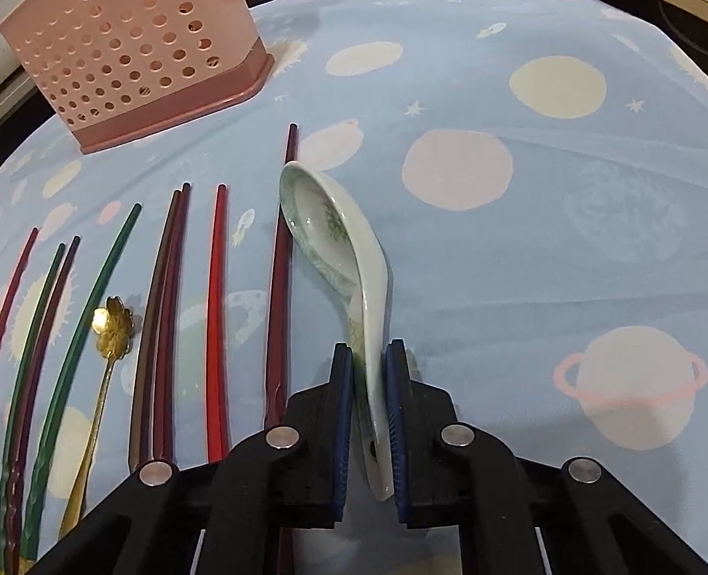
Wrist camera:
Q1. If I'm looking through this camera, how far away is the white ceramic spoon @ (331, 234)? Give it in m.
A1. 0.152 m

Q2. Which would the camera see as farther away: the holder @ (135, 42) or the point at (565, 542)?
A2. The holder @ (135, 42)

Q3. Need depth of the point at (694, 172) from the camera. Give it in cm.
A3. 12.9 cm

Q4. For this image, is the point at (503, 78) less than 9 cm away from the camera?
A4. No

